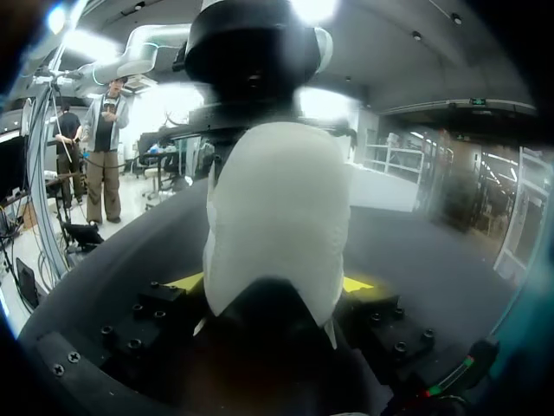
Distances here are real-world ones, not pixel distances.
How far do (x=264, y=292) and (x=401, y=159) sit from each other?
4.300 m

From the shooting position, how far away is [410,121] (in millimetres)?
3445

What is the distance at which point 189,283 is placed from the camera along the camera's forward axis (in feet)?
0.280

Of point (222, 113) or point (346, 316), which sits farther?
point (222, 113)

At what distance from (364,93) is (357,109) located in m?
0.643

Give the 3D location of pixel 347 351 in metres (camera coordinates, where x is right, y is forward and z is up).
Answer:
(0.053, 0.090, -0.098)

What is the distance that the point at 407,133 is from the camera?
362.6 cm

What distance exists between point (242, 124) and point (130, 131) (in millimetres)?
5777

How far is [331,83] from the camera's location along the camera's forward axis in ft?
12.314

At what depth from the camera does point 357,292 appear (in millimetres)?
76

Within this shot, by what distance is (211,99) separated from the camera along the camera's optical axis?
0.101 meters

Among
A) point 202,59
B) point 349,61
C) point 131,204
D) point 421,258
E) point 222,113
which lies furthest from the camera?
point 349,61

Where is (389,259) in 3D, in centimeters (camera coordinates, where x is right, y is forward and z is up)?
(16.1, 20.6, -6.9)

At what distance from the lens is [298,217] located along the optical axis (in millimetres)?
76

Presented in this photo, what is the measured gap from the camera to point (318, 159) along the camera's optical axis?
0.247ft

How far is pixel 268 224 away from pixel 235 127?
74 mm

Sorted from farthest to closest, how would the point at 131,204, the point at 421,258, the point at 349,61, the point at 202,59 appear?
1. the point at 349,61
2. the point at 131,204
3. the point at 421,258
4. the point at 202,59

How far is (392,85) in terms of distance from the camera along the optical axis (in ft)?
9.461

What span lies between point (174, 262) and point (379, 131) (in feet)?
18.261

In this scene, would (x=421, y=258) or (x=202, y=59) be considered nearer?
(x=202, y=59)

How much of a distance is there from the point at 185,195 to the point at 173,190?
1745 millimetres

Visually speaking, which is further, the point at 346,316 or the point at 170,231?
the point at 170,231

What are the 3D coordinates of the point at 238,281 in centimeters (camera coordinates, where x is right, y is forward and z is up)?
(-1.4, 7.5, -3.2)
